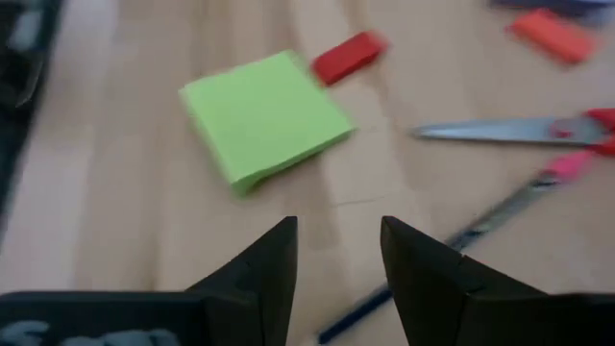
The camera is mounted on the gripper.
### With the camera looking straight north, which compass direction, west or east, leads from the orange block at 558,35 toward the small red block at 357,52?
West

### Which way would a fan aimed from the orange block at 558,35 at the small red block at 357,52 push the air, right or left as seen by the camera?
Left

